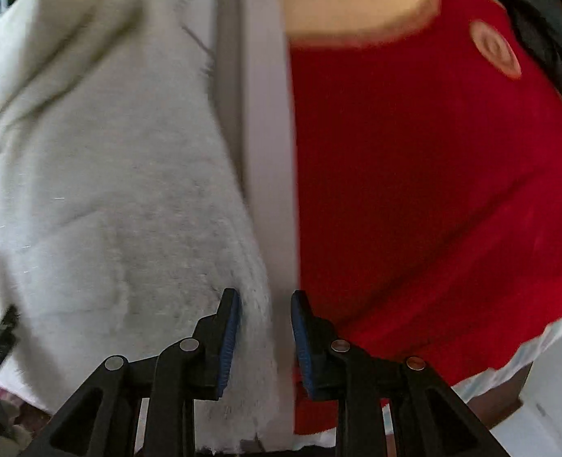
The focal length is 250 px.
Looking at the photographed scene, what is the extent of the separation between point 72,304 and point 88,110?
0.118 m

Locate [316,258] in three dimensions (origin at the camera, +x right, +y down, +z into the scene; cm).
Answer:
(1.6, 1.4, 11.6)

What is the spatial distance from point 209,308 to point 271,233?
45mm

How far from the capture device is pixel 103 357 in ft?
0.357

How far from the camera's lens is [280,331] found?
107 mm

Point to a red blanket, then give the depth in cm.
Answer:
(429, 201), 11.6 cm

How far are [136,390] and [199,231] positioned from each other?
2.76 inches

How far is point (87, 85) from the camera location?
0.323 ft

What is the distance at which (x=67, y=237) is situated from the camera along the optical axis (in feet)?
0.355

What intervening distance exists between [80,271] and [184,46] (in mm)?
139

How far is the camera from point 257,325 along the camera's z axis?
10.3 centimetres

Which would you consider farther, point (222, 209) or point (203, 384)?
point (222, 209)

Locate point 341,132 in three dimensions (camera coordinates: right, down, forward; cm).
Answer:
(2.9, -4.6, 11.1)

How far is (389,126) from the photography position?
11.2 centimetres

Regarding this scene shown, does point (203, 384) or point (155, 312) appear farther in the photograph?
point (155, 312)

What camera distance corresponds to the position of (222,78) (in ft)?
0.334

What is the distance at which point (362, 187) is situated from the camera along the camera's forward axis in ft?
0.376
